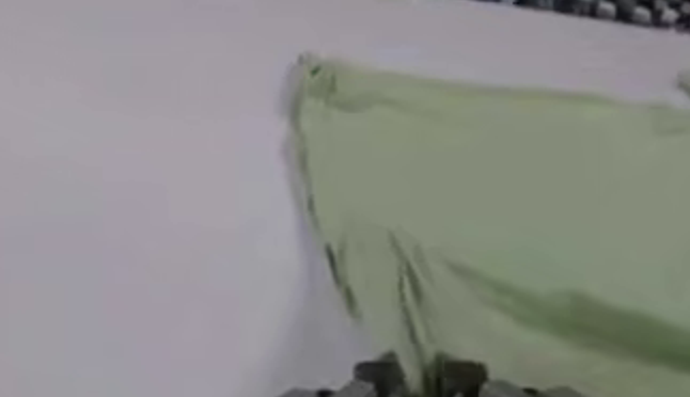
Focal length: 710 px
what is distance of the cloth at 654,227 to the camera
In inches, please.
It's roughly 15.9 inches from the lens.
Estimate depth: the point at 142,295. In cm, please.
I'd estimate 30.1 centimetres.
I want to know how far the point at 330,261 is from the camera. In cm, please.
About 33.5 centimetres.
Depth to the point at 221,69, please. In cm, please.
The depth is 46.7 centimetres.
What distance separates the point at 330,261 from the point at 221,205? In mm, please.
approx 65 millimetres
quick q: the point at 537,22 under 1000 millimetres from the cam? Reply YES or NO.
YES
